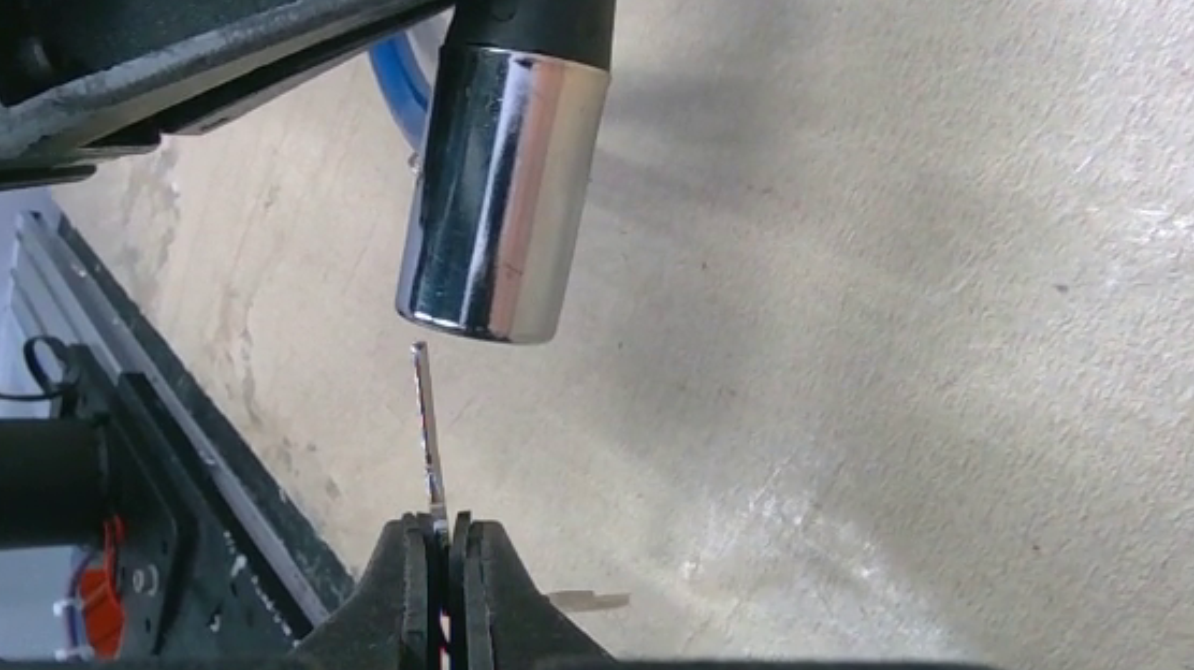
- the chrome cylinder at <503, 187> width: 23 mm
